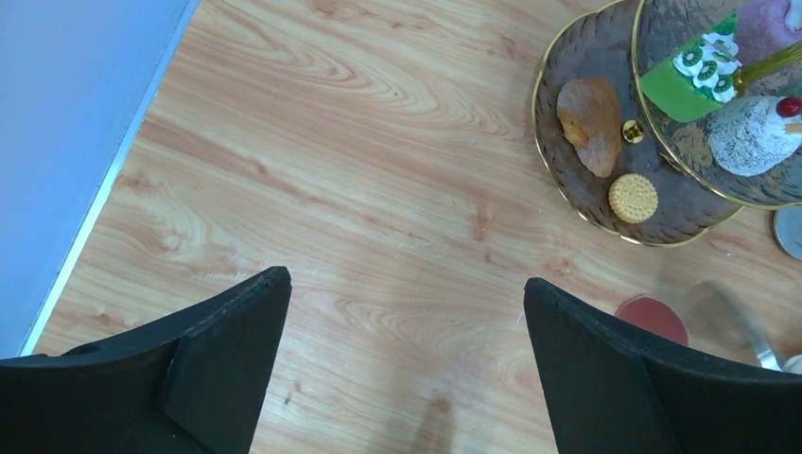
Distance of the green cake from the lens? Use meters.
0.262 m
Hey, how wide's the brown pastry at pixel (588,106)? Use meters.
0.056 m
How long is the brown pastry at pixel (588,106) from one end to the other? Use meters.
0.093 m
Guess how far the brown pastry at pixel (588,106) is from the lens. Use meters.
0.383 m
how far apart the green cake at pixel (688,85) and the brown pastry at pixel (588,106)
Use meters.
0.123 m
